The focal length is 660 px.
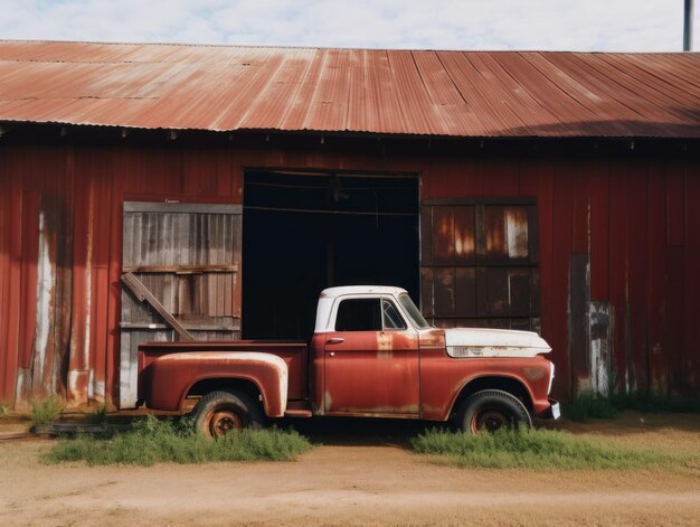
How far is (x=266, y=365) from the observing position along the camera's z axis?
698 centimetres

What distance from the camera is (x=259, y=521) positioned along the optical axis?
4859 mm

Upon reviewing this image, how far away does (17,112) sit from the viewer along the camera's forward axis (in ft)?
30.2

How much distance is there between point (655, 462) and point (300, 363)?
3736 millimetres

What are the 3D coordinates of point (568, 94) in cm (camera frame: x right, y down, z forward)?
(380, -293, 1149)

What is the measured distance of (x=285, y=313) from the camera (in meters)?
15.3

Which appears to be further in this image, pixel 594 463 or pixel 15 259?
pixel 15 259

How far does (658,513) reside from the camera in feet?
16.5

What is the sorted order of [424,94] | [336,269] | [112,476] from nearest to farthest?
1. [112,476]
2. [424,94]
3. [336,269]

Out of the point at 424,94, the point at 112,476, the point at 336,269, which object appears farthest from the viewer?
the point at 336,269

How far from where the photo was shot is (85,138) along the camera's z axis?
9516 mm

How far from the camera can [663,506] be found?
205 inches

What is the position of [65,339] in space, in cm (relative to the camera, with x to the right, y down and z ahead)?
(-401, 107, 932)

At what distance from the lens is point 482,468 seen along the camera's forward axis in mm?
6301

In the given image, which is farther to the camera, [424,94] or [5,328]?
[424,94]

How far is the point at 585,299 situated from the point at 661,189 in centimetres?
201

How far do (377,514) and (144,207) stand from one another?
608 cm

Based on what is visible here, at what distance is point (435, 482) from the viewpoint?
231 inches

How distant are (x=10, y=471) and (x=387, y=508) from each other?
12.5ft

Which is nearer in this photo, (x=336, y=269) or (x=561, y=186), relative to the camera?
(x=561, y=186)

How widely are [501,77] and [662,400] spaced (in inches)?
262

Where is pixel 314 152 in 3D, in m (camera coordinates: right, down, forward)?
(-0.52, -1.63, 9.73)

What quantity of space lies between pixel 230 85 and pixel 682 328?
8.27m
